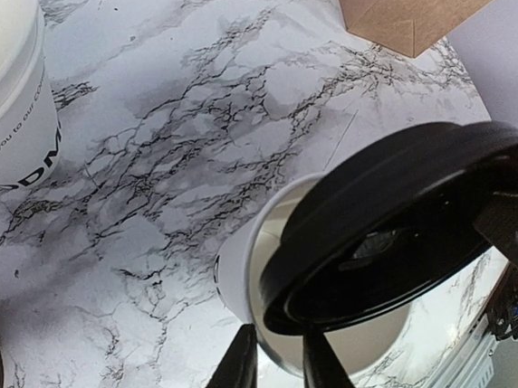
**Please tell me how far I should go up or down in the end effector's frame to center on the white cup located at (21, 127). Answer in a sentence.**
The up/down offset of the white cup located at (21, 127) from the tool axis, in the gripper's frame, is 2.6 inches up.

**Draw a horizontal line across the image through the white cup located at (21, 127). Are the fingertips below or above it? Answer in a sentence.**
In the image, the fingertips are below the white cup located at (21, 127).

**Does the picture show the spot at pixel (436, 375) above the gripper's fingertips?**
No.

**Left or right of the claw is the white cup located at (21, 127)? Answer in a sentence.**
From the hand's current position, the white cup located at (21, 127) is to the left.

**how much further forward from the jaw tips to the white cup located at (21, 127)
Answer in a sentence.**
Along the tool axis, the white cup located at (21, 127) sits beyond the tool tip by 1.4 inches.

